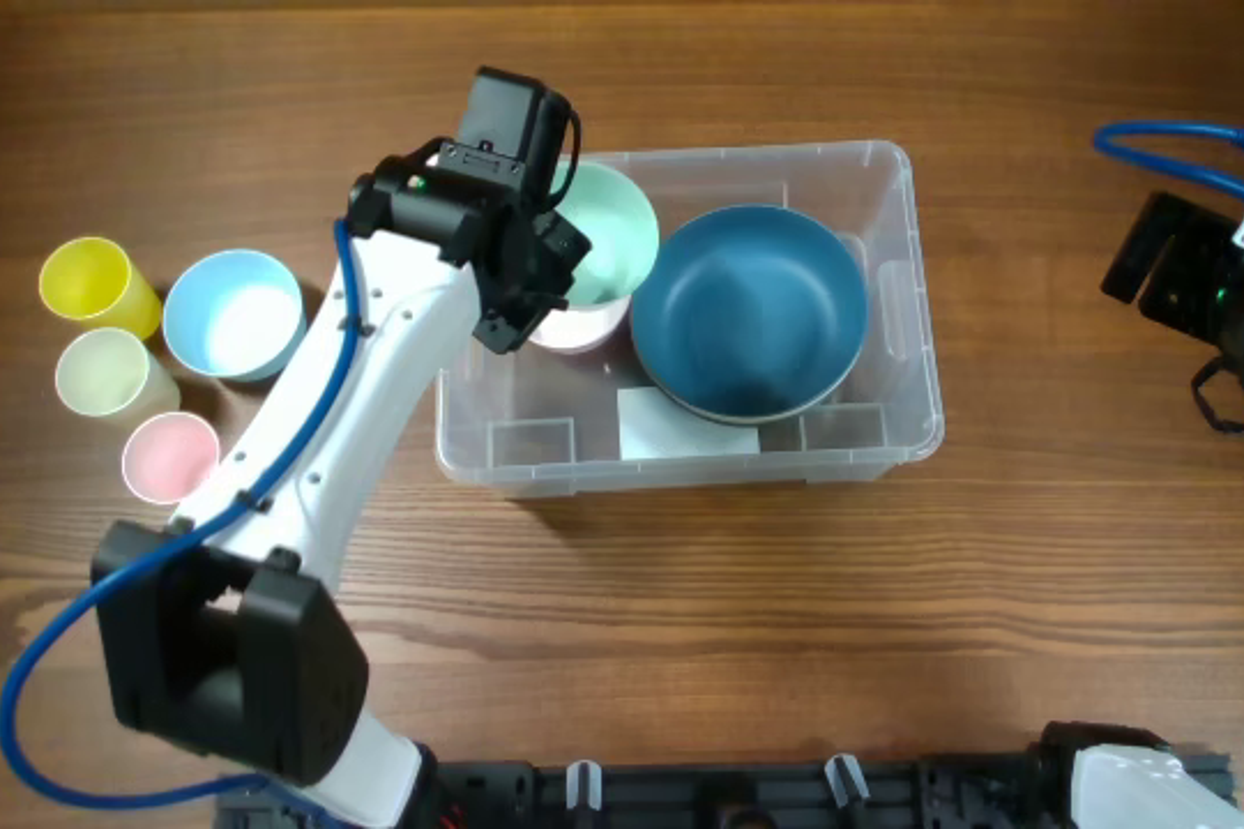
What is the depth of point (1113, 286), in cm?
63.5
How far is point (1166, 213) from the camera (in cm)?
61.0
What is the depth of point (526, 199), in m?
0.627
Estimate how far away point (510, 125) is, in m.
0.589
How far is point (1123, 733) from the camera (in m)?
0.708
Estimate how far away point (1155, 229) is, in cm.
61.4
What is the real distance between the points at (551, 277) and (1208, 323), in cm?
40.4
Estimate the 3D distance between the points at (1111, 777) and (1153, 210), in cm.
34.0
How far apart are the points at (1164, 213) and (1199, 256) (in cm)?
3.4
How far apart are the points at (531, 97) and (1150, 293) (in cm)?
37.1
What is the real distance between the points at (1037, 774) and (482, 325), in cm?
48.2
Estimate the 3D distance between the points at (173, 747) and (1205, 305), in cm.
56.7
